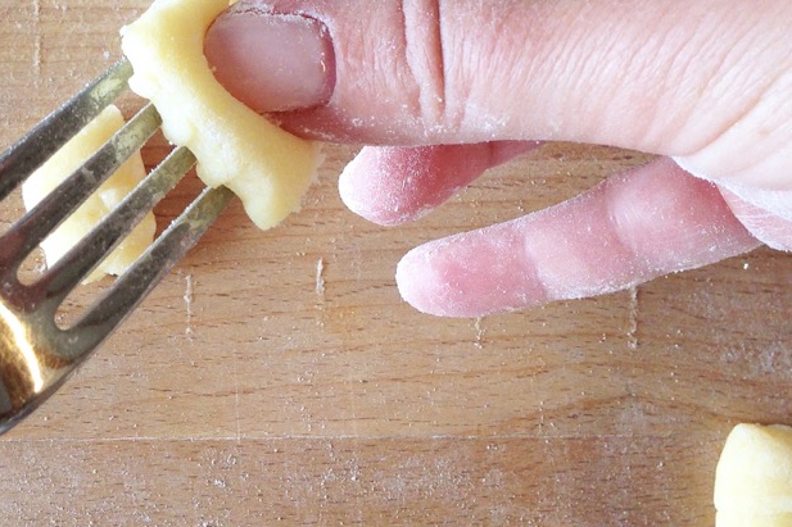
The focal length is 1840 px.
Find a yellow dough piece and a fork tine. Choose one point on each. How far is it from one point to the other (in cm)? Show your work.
Yellow dough piece: at (212, 108), depth ≈ 22.5 cm
Fork tine: at (72, 191), depth ≈ 23.4 cm
Offset in the image plane ≈ 2.1 cm
Depth offset = 23.4 - 22.5 = 0.9 cm
Total distance = √(offset in the image plane² + depth offset²) = √(2.1² + 0.9²) = 2.3 cm
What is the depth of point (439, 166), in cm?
26.9
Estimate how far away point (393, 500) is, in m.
0.287
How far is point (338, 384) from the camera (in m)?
0.286
